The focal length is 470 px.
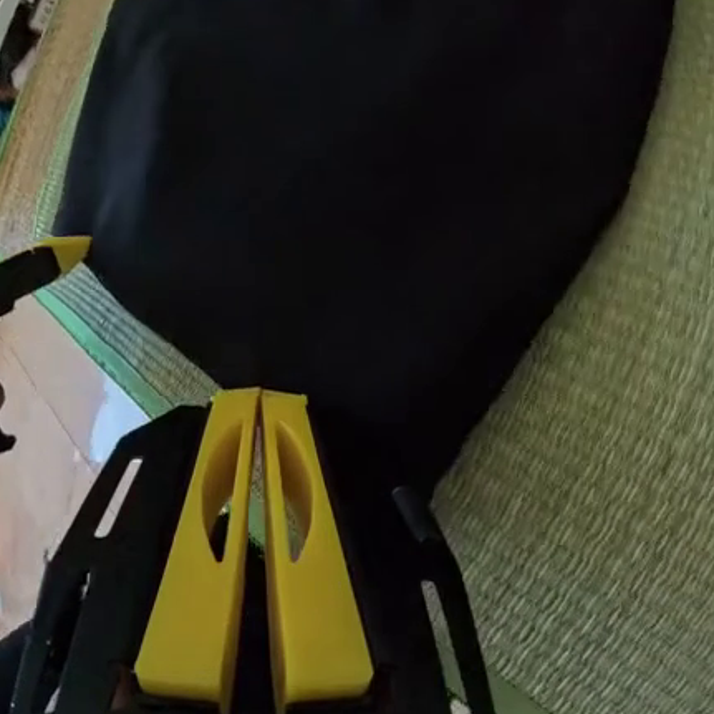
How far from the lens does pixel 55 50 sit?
1.742ft

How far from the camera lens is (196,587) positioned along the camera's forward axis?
6.5 centimetres

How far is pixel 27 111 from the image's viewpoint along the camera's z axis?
0.560 m

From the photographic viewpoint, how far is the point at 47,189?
0.457m

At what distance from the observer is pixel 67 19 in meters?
0.526

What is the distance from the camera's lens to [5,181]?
572 mm

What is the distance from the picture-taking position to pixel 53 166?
45.4cm

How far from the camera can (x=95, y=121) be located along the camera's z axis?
31.3 cm
